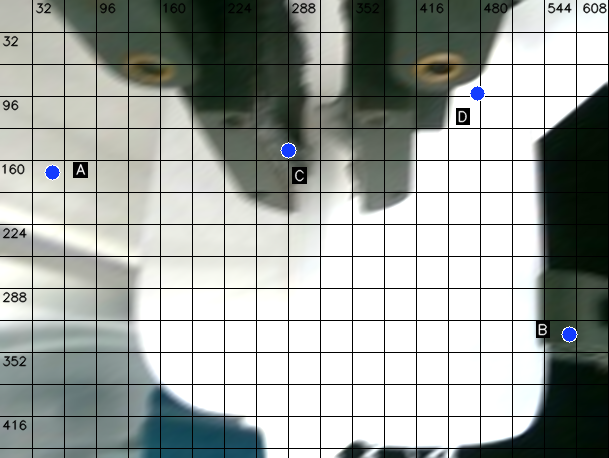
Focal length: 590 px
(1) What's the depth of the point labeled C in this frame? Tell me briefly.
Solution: Looks like 9.2 centimeters.
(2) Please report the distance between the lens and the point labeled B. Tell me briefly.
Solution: Roughly 17.8 centimeters from the viewpoint.
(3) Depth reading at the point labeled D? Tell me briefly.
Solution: Approximately 19.1 centimeters.
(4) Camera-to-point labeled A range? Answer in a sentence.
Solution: The camera is 39.1 centimeters from the point labeled A.
